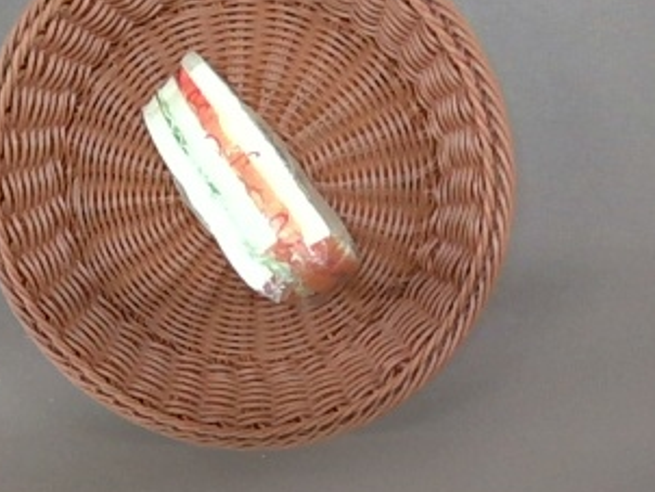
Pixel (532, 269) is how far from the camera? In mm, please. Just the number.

522

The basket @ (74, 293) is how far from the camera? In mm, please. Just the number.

502

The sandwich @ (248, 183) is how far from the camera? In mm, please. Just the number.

420

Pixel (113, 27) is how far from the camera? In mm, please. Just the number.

486

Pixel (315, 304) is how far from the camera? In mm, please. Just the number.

516

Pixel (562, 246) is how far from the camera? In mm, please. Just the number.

520

